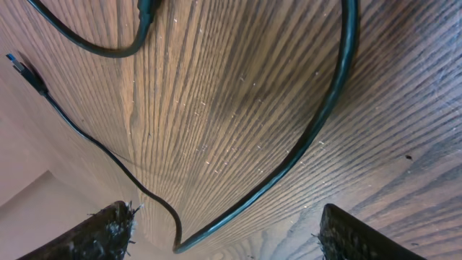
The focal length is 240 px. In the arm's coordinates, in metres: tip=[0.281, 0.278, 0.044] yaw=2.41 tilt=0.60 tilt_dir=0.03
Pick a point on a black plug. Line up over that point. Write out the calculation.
Black plug: at (29, 75)
Going straight down, the gripper lands at: (274, 127)
Gap right in the image ≈ -0.244 m
Gap up in the image ≈ -0.041 m (as if seen from straight overhead; perspective puts the point's pixel above the landing spot)
Image right, in the arm's axes = (cos(yaw), sin(yaw)) = (cos(2.41), sin(2.41)) = (-0.744, 0.668)
Image up, in the arm's axes = (-sin(yaw), cos(yaw)) = (-0.668, -0.744)
Move = gap right * image right + gap up * image up = -0.244 * (-0.744, 0.668) + (-0.041) * (-0.668, -0.744) = (0.209, -0.132) m
Goal = tip + move = (0.281, 0.278) + (0.209, -0.132) = (0.490, 0.146) m
Distance to move = sqrt(0.209^2 + (-0.132)^2) = 0.247 m
Lined up before the move (within 0.02 m)? 0.247 >= 0.02, so no
